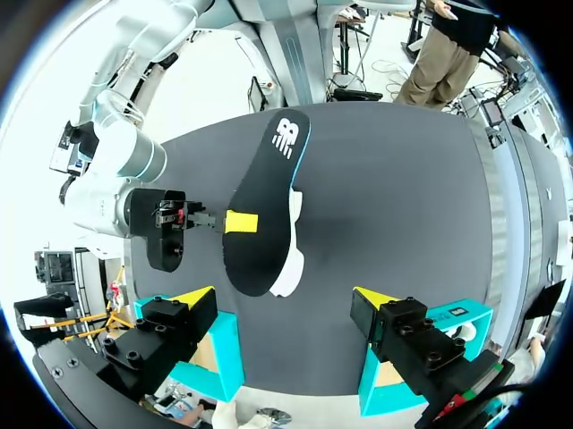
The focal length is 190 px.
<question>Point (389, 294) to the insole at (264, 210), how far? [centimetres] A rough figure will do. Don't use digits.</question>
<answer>forty-two centimetres</answer>
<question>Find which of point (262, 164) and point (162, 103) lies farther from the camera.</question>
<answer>point (162, 103)</answer>
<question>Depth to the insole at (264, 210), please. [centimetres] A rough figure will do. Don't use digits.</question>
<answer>twenty-three centimetres</answer>
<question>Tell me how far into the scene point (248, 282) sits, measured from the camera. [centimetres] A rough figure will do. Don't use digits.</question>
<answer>twenty-four centimetres</answer>
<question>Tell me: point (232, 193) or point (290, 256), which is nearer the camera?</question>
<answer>point (290, 256)</answer>
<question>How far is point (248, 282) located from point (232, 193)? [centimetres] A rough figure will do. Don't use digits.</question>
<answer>thirty-seven centimetres</answer>
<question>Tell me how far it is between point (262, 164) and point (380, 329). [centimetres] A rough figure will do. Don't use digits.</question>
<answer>twenty-two centimetres</answer>
